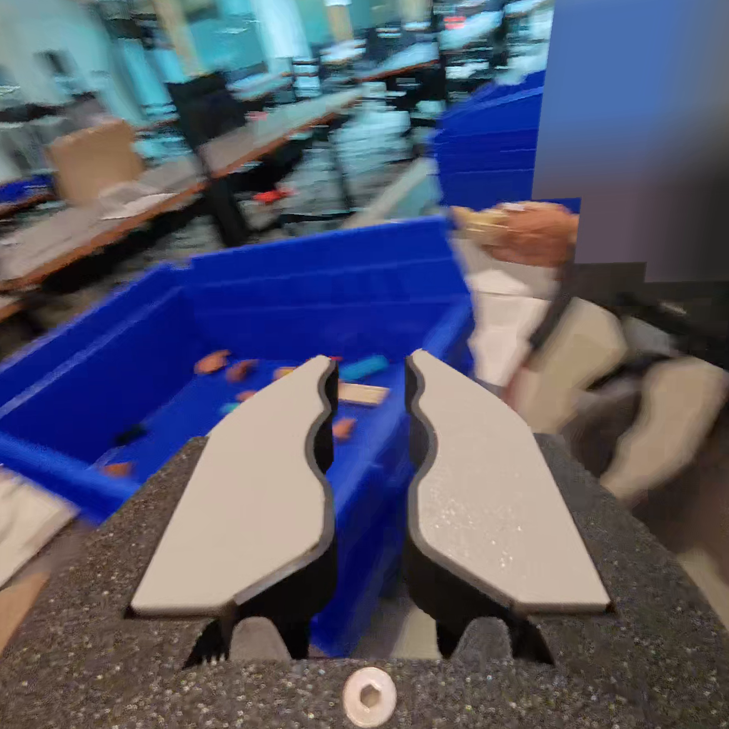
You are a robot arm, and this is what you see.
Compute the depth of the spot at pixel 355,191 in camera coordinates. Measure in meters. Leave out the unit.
3.950
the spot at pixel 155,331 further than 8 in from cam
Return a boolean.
True
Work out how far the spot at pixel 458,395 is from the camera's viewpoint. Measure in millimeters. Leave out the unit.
106
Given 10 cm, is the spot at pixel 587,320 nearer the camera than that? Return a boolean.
False
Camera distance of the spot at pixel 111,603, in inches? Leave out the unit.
2.4
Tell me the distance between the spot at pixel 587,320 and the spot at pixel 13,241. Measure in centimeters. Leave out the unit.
228.9
